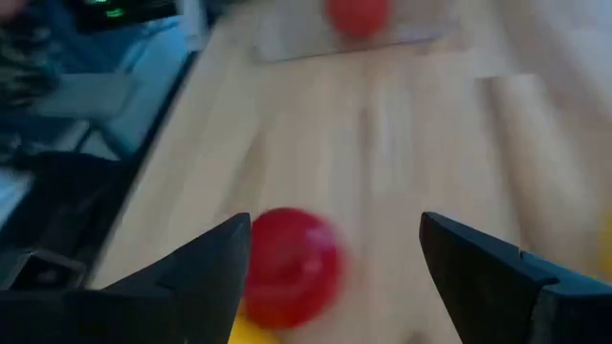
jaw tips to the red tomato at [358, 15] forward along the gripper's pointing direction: 24 cm
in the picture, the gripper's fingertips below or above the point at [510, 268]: above
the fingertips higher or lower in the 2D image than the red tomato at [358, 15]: lower
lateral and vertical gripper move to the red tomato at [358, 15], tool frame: 3 cm to the right; 9 cm up
